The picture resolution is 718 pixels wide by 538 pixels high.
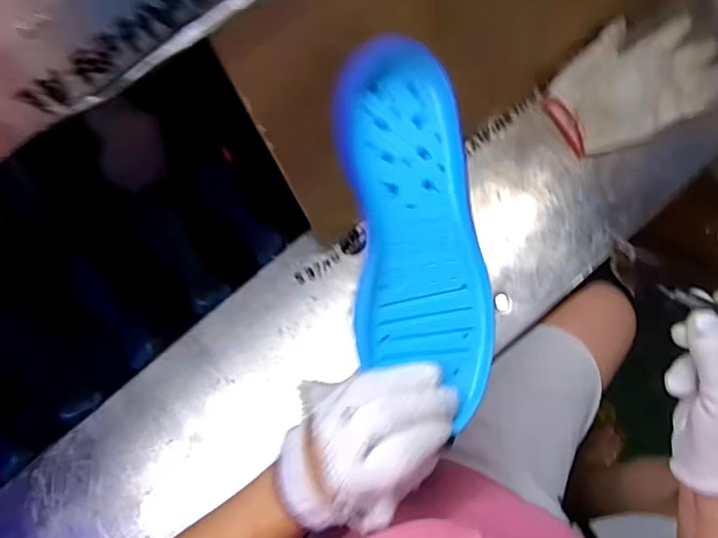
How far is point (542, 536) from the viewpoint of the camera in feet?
1.128

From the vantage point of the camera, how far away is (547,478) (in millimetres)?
476

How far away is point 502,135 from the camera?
0.592 meters

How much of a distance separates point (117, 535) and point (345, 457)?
370mm

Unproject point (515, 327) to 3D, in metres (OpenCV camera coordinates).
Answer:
(0.167, 0.063, 0.535)

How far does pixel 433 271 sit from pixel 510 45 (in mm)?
286

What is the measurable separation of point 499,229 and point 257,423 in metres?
0.333

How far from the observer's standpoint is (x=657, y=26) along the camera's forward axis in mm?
594

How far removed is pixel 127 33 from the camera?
0.269 metres

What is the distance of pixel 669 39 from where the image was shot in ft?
1.937

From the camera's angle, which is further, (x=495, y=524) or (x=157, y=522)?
(x=157, y=522)

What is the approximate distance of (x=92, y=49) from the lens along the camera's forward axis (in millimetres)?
264

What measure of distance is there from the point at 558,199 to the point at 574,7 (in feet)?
0.606

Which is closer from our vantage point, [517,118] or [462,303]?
[462,303]

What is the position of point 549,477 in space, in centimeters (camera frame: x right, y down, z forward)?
(18.6, 20.5, 47.7)

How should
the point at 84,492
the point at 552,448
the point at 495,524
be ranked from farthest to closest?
the point at 84,492, the point at 552,448, the point at 495,524

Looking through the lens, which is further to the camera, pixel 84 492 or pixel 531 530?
pixel 84 492

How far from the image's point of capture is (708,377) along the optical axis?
30.1cm

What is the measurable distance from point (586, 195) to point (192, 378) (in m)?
0.468

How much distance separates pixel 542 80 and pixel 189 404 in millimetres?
528

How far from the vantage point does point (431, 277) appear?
347 mm

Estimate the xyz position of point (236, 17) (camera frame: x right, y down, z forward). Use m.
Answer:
(-0.064, -0.134, 0.305)

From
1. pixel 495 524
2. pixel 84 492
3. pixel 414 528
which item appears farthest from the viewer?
pixel 84 492
